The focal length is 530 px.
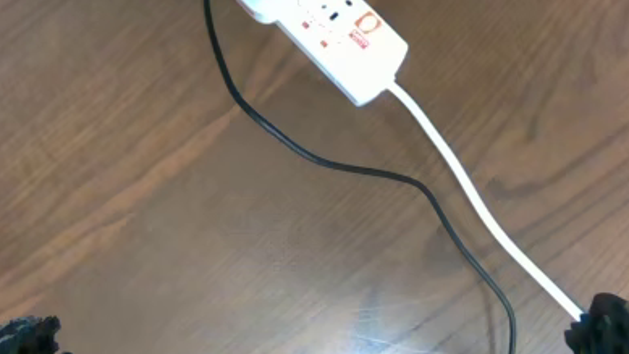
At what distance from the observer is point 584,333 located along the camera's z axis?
8.8cm

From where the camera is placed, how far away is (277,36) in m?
0.462

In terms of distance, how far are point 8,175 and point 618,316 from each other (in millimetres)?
495

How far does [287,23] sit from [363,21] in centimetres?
6.3

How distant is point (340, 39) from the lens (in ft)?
1.419

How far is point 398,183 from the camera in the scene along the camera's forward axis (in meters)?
0.448

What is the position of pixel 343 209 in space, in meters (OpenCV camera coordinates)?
(0.025, 0.027, 0.448)

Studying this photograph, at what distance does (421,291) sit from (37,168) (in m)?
0.350

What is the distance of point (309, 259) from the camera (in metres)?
0.446

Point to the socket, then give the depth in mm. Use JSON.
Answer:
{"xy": [316, 7], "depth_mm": 435}

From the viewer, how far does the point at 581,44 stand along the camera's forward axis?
453 mm

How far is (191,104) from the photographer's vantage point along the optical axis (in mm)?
460

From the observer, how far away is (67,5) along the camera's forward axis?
1.545 feet

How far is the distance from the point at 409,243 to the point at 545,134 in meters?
0.148

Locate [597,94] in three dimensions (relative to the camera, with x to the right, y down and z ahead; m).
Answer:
(0.241, -0.070, 0.449)
